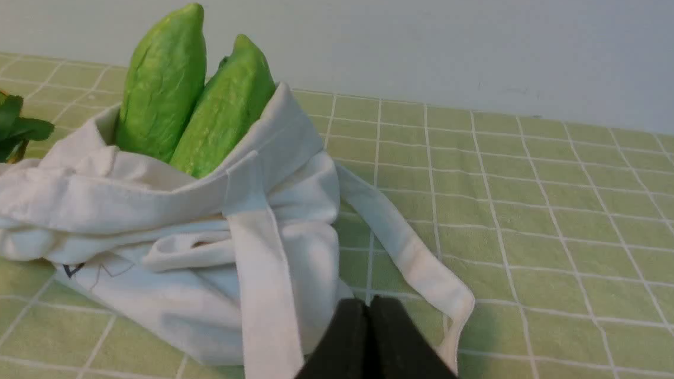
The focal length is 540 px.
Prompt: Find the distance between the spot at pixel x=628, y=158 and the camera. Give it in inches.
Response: About 20.6 in from the camera.

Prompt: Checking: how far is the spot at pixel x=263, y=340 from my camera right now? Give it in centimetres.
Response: Roughly 21.6 cm from the viewpoint.

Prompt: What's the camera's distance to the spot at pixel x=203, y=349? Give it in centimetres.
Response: Maybe 26.4 cm.

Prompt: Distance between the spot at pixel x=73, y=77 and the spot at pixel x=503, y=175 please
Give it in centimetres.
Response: Around 44.3 cm, point to point.

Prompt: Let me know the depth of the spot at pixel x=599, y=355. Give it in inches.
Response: Somewhere near 12.6 in.

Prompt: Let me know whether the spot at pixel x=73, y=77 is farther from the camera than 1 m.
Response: no

